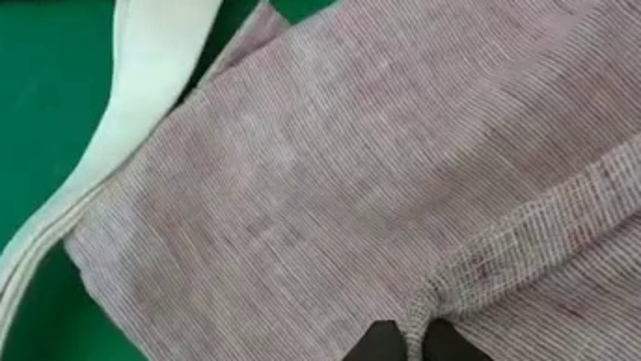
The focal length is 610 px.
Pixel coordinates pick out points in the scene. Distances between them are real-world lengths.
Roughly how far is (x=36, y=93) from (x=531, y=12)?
0.15m

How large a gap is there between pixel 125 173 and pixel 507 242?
0.343 feet

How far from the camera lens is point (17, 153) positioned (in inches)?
7.70

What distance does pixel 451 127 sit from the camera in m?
0.15

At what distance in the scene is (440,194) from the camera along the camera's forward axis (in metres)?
0.15

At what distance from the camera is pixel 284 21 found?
0.614 feet

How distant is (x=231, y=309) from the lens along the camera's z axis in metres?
0.16

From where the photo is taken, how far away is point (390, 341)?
9.3 centimetres

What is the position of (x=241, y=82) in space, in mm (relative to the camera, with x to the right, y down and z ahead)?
(-23, -27, 177)

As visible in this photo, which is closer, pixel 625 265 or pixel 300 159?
pixel 625 265

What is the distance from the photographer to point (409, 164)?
6.08 inches

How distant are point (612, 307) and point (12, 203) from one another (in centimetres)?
17.3

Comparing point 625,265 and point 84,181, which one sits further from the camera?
point 84,181

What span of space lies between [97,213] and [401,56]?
93 millimetres

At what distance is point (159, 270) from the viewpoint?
6.33 inches

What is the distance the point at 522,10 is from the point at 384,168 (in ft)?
0.18

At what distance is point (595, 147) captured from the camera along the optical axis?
0.14 m

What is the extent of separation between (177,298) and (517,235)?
0.09 m

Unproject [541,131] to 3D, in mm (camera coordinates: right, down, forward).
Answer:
(54, -12, 147)

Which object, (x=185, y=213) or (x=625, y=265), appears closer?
(x=625, y=265)

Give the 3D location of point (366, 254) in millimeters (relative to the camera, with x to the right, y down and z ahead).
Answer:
(11, 19, 150)
